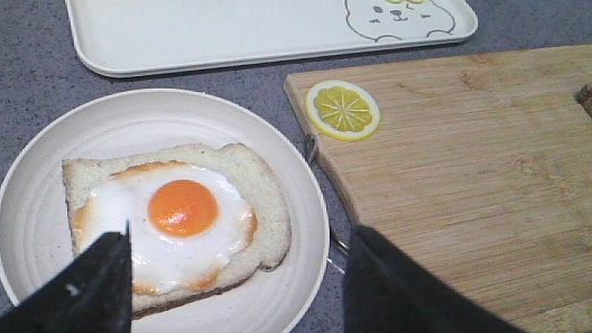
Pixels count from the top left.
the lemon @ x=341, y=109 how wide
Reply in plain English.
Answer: I'd estimate 5.7 centimetres.
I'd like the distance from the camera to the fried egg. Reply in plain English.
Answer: It's 32.9 centimetres away.
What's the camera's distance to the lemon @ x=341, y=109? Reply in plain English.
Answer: I'd say 42.2 centimetres.
